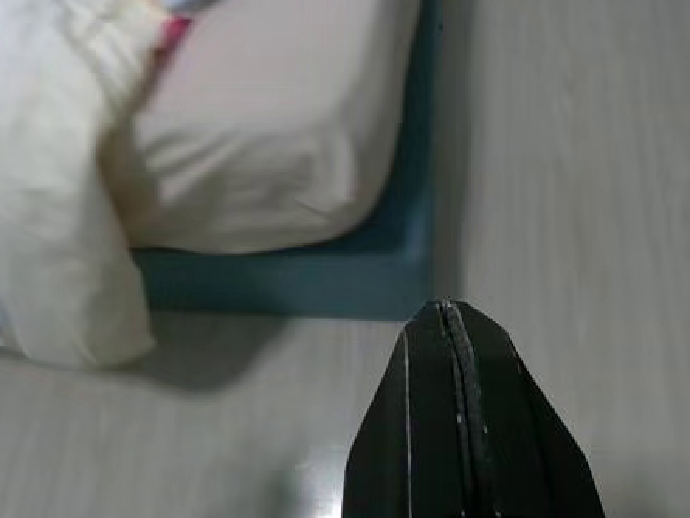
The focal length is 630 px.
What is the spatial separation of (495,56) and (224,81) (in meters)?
0.597

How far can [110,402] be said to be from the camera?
28.46 inches

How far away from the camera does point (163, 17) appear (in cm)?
41.0

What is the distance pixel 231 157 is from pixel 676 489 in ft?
1.716

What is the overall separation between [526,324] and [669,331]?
0.507ft

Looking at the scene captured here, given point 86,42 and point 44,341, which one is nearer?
point 86,42

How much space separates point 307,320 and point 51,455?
1.008ft

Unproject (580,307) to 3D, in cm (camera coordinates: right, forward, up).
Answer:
(26.2, 68.1, -5.4)

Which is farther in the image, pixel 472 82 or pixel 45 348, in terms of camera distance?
pixel 472 82

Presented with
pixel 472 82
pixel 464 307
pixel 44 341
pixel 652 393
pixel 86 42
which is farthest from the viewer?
pixel 472 82

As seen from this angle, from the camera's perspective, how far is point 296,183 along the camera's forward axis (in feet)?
1.442

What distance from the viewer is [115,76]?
396 millimetres

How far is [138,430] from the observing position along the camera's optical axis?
70.4cm

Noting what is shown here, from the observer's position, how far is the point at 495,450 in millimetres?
72

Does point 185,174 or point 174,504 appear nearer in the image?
point 185,174

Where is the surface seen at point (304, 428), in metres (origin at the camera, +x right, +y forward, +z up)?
(-0.042, 0.676, -0.180)

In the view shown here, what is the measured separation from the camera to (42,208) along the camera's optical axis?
41.1 cm

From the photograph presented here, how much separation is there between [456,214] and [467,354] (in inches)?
27.13

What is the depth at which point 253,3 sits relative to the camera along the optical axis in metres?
0.412

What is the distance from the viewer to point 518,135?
2.658 feet

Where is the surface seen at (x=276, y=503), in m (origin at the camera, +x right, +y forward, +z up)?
(-0.068, 0.644, -0.245)

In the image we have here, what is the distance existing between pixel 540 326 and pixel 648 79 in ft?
1.349

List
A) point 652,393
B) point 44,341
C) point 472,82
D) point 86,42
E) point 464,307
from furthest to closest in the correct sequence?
point 472,82 > point 652,393 > point 44,341 > point 86,42 > point 464,307
